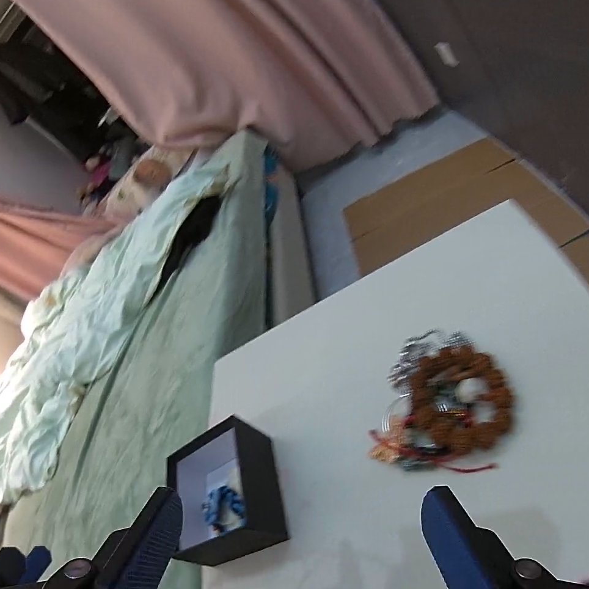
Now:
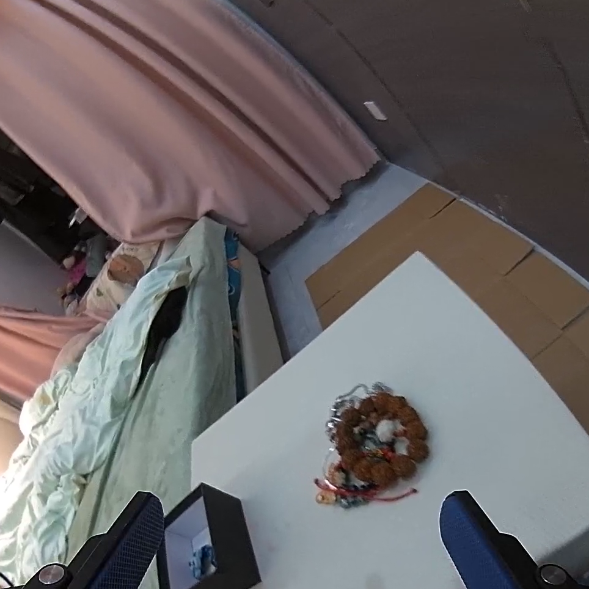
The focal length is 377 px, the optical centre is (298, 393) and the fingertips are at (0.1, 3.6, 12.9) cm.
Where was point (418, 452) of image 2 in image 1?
[502, 422]
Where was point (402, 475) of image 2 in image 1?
[481, 446]
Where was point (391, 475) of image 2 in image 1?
[467, 443]
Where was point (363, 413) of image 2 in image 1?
[440, 364]
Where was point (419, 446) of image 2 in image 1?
[504, 416]
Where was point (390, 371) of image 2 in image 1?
[471, 323]
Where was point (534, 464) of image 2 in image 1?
out of view
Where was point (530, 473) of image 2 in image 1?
out of view
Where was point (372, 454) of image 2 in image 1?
[448, 414]
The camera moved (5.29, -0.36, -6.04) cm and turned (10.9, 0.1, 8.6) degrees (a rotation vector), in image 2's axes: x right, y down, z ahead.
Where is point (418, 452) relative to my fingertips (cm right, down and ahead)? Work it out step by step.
Same point in image 1: (502, 422)
Lens distortion: too large to triangulate
Depth ≈ 29.5 cm
Right of the camera ≈ 9.8 cm
Down from the camera ≈ 4.8 cm
Offset = (right, down, depth) - fingertips = (9.8, 4.8, 29.5) - (0.1, 3.6, 12.9) = (9.7, 1.2, 16.6) cm
Would closing now pinch that exact spot? no
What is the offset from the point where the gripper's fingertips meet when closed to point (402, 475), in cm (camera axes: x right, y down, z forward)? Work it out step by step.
Same point in image 1: (481, 446)
Lens distortion: too large to triangulate
Depth ≈ 29.4 cm
Right of the camera ≈ 8.4 cm
Down from the camera ≈ 6.7 cm
Offset = (right, down, depth) - fingertips = (8.4, 6.7, 29.4) - (0.1, 3.6, 12.9) = (8.3, 3.1, 16.5) cm
Would closing now pinch that exact spot? no
